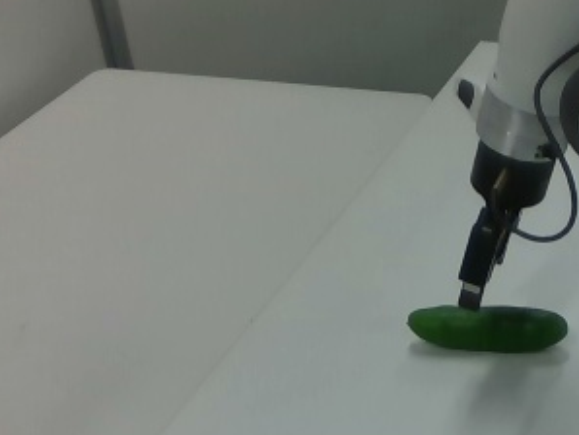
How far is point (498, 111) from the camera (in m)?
1.046
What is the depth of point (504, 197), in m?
1.096
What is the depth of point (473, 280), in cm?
111.6
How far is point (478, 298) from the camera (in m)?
1.156
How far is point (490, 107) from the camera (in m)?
1.054
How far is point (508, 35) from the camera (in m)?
1.010
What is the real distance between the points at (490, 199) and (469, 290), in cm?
9.5
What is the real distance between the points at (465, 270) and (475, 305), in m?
0.060
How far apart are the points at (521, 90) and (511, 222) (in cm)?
14.7
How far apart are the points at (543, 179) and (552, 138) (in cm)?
5.0
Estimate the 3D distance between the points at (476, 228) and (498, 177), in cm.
5.0
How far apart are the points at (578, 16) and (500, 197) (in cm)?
18.7
